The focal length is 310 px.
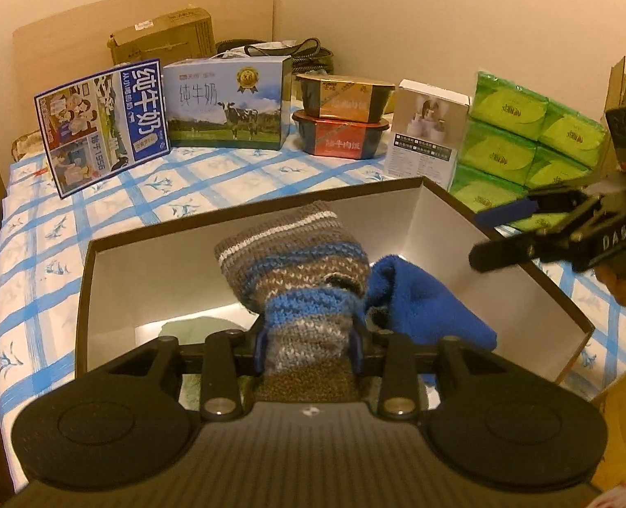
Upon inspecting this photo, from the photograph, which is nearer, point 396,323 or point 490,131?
point 396,323

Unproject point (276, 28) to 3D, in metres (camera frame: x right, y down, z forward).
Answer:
(-0.203, -1.248, 1.343)

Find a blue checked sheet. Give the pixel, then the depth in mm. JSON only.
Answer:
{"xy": [114, 214], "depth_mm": 424}

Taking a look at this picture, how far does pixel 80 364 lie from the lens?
0.420ft

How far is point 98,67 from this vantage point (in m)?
0.845

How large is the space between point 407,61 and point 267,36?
2.793 feet

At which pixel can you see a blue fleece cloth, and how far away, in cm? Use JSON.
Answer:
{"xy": [417, 300], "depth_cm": 24.3}

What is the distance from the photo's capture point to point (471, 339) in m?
0.238

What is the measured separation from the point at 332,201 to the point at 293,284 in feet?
0.563

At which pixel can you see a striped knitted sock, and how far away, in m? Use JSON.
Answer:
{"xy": [294, 268], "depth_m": 0.134}

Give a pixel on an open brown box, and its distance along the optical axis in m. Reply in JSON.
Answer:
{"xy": [253, 214], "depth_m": 0.255}

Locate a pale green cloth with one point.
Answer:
(192, 329)

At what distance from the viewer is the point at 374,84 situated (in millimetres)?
517

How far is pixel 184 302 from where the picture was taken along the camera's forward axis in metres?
0.279

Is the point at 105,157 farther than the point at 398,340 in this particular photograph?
Yes

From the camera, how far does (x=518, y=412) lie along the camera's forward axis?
0.049 m

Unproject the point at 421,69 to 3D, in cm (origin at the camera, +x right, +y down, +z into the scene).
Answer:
(41.6, -69.7, 95.2)

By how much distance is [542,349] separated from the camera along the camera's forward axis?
0.705 feet

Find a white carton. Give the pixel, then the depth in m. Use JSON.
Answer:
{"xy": [425, 137], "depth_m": 0.501}

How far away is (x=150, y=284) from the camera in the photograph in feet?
0.810

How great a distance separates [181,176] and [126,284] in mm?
355

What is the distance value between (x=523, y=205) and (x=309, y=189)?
14.07 inches

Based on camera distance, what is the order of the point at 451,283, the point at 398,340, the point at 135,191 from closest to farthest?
the point at 398,340, the point at 451,283, the point at 135,191
